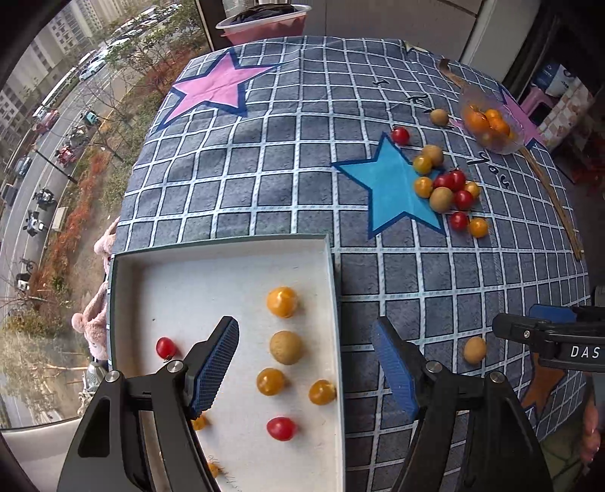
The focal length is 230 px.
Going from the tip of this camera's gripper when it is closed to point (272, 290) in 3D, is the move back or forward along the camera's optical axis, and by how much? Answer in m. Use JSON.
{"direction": "forward", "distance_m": 0.056}

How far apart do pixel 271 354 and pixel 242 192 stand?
159 mm

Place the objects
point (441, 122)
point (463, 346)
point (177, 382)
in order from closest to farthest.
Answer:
point (177, 382)
point (463, 346)
point (441, 122)

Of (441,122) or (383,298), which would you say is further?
(441,122)

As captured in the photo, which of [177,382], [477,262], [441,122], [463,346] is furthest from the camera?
[441,122]

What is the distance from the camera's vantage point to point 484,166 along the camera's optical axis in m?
0.236

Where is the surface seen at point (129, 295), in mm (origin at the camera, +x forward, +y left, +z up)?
(196, 187, -40)

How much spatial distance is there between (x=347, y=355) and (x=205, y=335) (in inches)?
5.02

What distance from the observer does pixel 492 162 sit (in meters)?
0.239

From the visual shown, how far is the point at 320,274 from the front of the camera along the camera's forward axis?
0.205 meters

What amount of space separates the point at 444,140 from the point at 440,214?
4.72 inches

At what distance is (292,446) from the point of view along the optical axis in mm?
162

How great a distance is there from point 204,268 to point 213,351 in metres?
0.140

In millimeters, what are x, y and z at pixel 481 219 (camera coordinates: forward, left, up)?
(200, -193, 43)

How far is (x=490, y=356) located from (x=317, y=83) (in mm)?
424

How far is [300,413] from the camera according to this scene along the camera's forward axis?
17.1cm

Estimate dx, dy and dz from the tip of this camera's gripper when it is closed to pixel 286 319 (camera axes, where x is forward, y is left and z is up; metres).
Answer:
(0.064, 0.016, -0.017)

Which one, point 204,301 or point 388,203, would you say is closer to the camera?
point 204,301

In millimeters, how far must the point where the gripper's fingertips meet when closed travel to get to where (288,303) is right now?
49

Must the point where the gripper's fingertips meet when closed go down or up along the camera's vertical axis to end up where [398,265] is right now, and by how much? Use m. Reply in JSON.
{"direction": "up", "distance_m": 0.028}

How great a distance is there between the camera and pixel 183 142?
0.843 feet

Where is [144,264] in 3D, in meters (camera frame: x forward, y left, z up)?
(0.206, 0.171, -0.006)

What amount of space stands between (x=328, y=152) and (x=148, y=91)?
2257 millimetres

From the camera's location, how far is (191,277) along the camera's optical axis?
206mm

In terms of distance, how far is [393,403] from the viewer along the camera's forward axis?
17.4 centimetres

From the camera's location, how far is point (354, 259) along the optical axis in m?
0.209

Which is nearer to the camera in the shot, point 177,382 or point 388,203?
point 177,382
